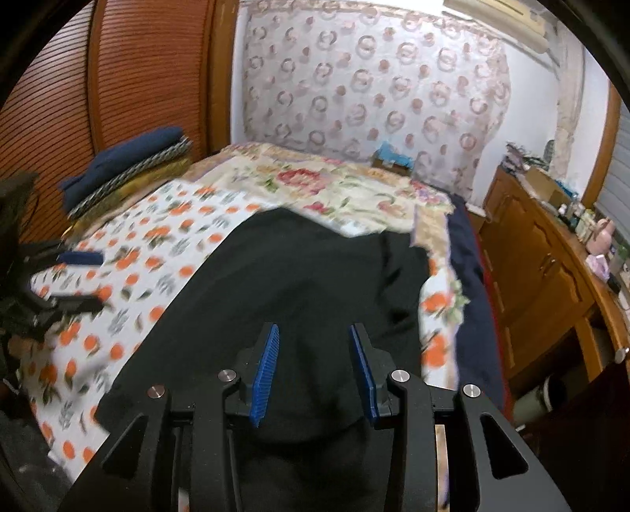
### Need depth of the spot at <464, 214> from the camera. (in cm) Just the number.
114.3

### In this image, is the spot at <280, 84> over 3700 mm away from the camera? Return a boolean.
False

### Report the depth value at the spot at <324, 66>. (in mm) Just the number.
1524

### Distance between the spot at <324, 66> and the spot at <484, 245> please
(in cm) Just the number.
198.2

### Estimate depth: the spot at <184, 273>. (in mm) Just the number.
260

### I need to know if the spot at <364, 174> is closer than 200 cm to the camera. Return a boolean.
True

